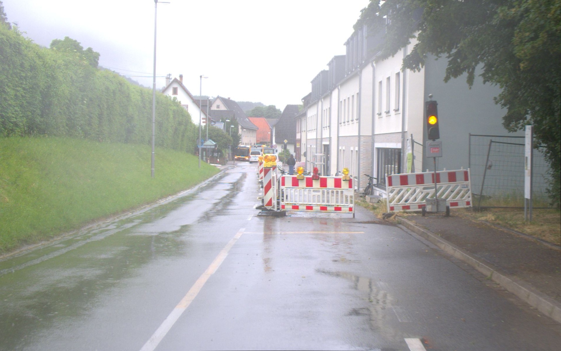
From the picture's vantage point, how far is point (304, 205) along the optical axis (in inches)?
1048

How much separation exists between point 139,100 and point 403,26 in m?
35.2

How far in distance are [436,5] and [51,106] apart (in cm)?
1737

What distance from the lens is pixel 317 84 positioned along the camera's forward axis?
82.5 ft

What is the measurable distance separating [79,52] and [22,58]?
32.1 feet

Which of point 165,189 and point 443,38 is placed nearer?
point 443,38

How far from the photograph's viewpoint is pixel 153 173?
4160 cm

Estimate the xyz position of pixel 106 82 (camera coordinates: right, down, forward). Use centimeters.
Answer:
(-804, -414, 4684)

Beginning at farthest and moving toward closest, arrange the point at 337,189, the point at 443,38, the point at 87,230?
1. the point at 337,189
2. the point at 443,38
3. the point at 87,230

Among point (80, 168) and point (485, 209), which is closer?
point (485, 209)

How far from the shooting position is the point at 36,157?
1035 inches

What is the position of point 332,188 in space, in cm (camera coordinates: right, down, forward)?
(143, 42, 2635)

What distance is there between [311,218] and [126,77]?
30.2 meters

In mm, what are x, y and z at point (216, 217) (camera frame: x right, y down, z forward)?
(-1665, 1203, 26804)

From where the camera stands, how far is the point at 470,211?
950 inches

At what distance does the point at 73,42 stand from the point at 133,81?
11.4 m

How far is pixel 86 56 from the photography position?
41638 mm

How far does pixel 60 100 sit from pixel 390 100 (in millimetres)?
13352

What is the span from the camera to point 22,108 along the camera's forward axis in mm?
31230

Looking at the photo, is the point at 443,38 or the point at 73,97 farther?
the point at 73,97

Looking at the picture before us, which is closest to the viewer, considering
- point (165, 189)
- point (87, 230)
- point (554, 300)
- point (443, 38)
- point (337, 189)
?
point (554, 300)

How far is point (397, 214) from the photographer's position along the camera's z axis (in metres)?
24.6

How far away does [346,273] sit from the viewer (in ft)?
84.0
